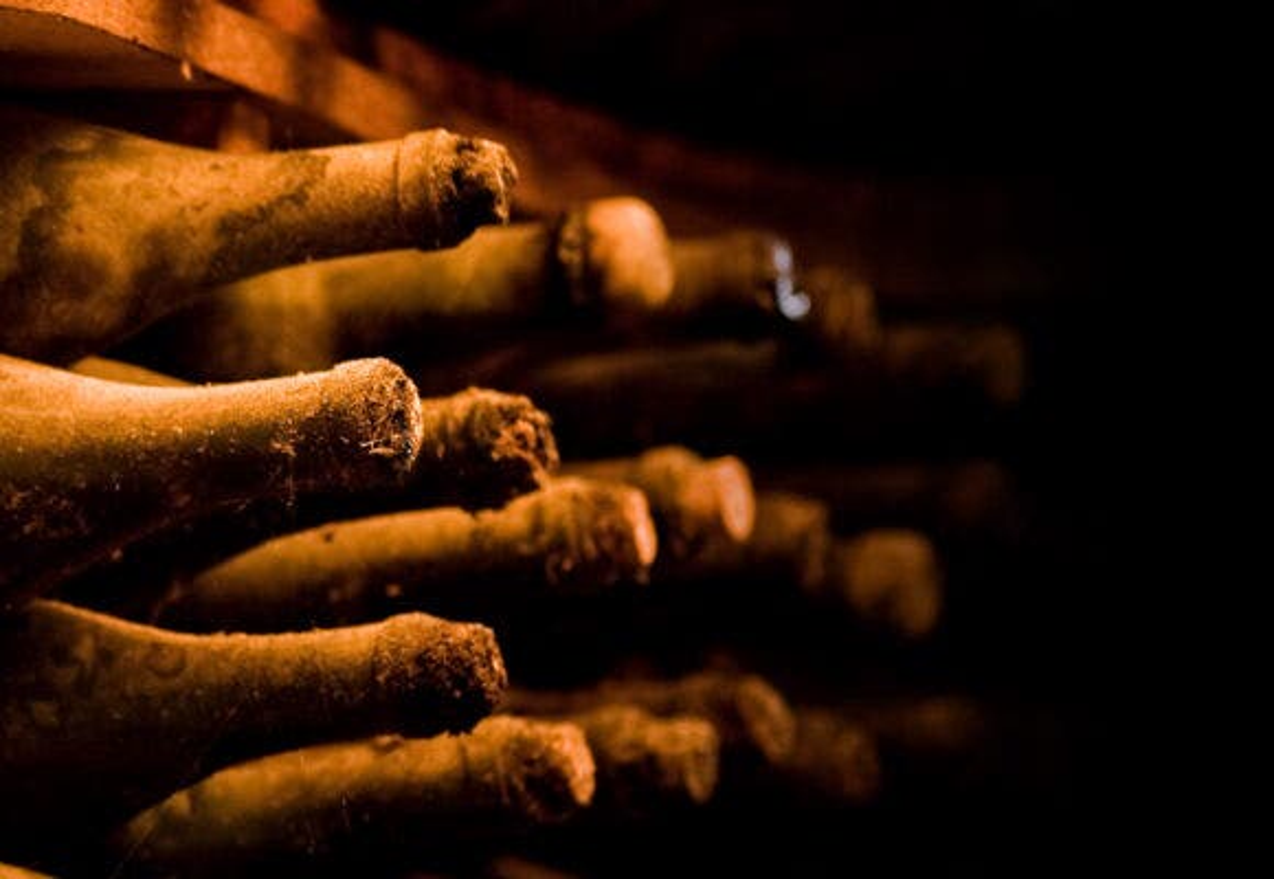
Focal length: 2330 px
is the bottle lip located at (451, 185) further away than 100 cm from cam no
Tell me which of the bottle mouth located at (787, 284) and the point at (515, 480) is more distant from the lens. the bottle mouth located at (787, 284)
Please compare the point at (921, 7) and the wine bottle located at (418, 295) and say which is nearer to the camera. the wine bottle located at (418, 295)
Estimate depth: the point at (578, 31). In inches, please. 29 in
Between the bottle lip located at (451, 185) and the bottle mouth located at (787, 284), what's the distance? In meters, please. 0.16 m
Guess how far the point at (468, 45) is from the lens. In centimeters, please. 73 cm
